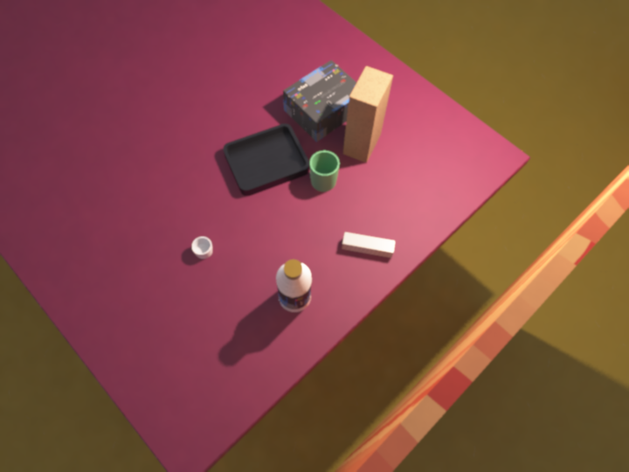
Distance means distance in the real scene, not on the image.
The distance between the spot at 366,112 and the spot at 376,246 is 24.1 centimeters.
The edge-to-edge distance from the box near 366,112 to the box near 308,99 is 2.4 centimeters.
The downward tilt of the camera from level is 64 degrees.
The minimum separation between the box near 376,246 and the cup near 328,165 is 10.4 centimeters.
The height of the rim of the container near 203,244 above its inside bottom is 2.0 centimeters.
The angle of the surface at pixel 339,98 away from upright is 90 degrees.
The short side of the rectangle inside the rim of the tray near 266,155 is 10.7 centimeters.
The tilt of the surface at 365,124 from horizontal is 90 degrees.
